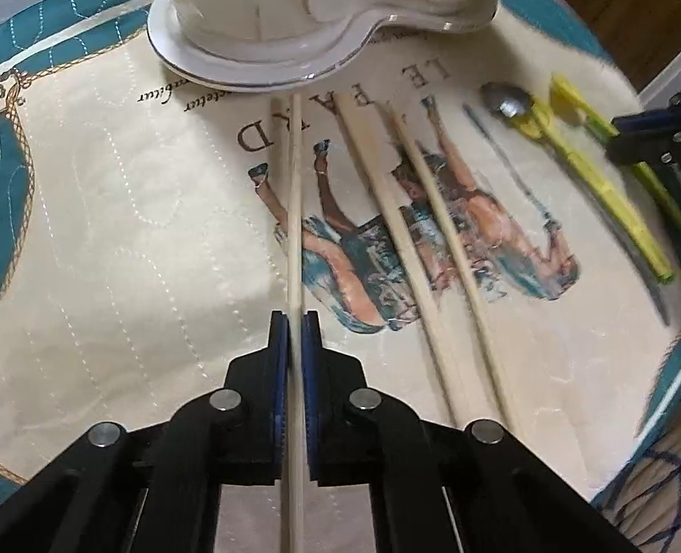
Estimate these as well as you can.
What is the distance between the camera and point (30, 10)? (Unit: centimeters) around 12.2 cm
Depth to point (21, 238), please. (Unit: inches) around 4.6 in
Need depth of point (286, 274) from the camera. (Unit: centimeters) around 13.5 cm
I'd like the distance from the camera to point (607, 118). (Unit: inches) around 7.3 in
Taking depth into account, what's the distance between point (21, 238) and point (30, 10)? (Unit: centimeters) around 13.7 cm
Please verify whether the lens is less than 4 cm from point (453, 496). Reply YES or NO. NO
